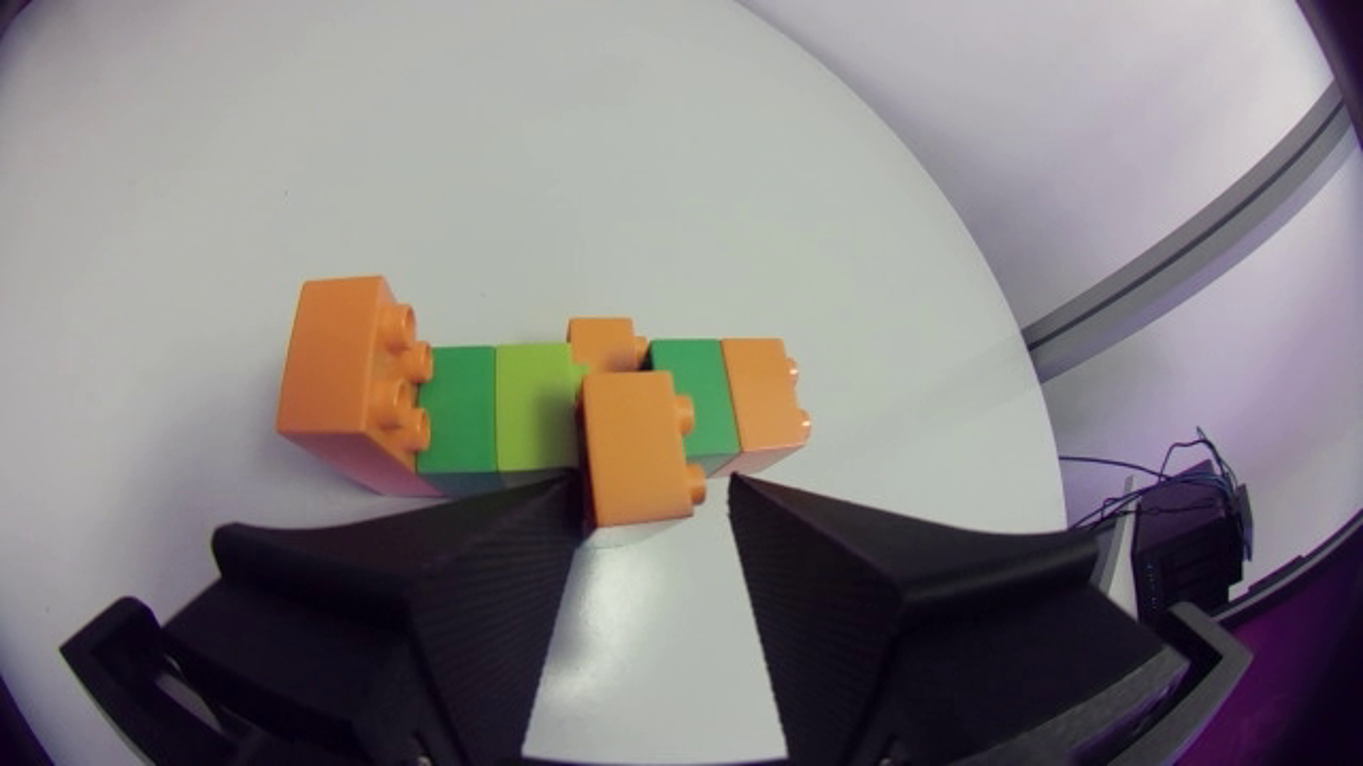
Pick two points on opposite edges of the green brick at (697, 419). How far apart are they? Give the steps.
True span: about 4.1 cm
Opposite edges: (681, 342), (708, 473)
Span in the image = sqrt((708 - 681)^2 + (473 - 342)^2) = 134 px
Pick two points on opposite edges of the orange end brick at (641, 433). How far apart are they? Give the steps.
True span: about 3.9 cm
Opposite edges: (634, 372), (651, 520)
Span in the image = sqrt((651 - 634)^2 + (520 - 372)^2) = 149 px
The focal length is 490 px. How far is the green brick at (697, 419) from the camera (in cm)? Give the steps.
Distance = focal length * true span / span in the image = 490 * 4.1 / 134 = 15.0 cm
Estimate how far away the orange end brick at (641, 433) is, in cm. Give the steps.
Distance = focal length * true span / span in the image = 490 * 3.9 / 149 = 12.8 cm
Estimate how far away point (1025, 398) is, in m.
0.36
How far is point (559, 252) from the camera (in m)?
0.18
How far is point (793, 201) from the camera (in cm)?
28.5
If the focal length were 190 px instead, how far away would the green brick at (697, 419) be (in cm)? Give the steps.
Distance = focal length * true span / span in the image = 190 * 4.1 / 134 = 5.8 cm
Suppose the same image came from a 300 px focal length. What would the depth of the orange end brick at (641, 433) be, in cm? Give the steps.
Distance = focal length * true span / span in the image = 300 * 3.9 / 149 = 7.9 cm
